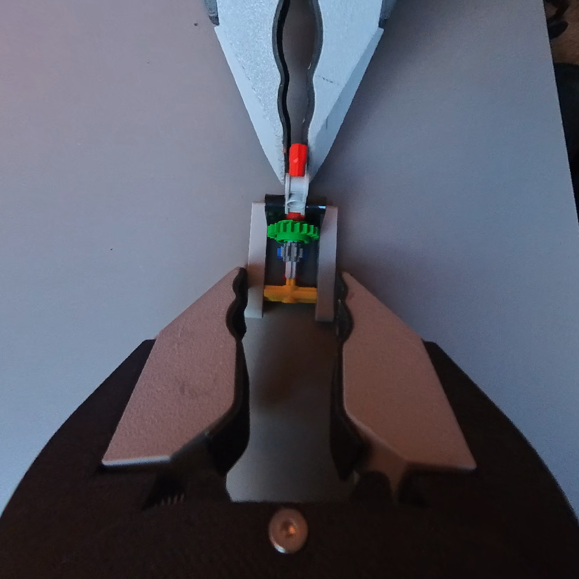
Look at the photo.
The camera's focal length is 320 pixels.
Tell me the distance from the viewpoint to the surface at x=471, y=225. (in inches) 6.6 inches.
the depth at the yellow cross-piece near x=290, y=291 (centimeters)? 14.4 centimeters.
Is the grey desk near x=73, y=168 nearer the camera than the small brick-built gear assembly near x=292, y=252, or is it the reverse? The small brick-built gear assembly.
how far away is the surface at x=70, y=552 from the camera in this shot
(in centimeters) 4.9 centimeters.
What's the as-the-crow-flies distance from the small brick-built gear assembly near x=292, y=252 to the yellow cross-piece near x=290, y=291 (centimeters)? 1.8 centimeters.
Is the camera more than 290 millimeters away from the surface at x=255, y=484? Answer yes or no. No.
